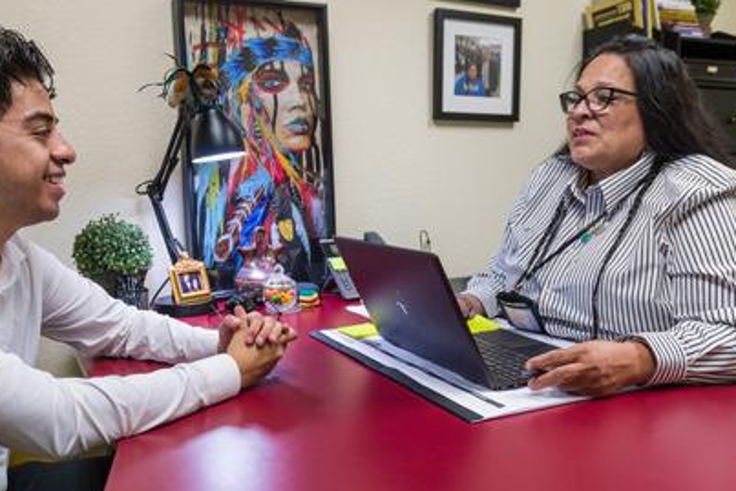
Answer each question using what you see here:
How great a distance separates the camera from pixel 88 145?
1694 mm

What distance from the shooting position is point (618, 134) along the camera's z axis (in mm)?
1449

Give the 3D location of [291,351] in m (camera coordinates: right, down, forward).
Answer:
(-0.15, 0.21, 1.29)

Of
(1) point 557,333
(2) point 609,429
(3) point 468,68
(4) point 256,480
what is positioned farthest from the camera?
(3) point 468,68

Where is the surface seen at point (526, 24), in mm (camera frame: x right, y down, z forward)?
(561, -785, 2361)

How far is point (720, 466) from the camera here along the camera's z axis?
0.78 metres

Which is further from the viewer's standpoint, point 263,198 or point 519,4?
point 519,4

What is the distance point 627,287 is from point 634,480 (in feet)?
2.04

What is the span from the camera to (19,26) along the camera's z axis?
1.59 m

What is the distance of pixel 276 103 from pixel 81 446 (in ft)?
4.14

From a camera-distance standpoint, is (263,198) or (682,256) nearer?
(682,256)

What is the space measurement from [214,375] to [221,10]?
3.90ft

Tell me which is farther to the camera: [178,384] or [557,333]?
[557,333]

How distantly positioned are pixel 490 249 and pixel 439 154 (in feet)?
1.34

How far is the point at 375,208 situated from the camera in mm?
2139

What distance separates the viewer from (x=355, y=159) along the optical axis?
6.83 ft

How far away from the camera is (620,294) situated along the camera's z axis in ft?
4.30

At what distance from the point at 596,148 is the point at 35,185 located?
3.68 ft

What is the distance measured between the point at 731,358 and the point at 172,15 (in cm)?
153

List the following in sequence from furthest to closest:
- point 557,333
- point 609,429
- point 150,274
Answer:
point 150,274, point 557,333, point 609,429

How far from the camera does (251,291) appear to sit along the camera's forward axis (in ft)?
5.70

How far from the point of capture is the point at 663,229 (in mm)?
1287

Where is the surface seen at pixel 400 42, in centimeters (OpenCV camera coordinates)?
(10, -65, 212)
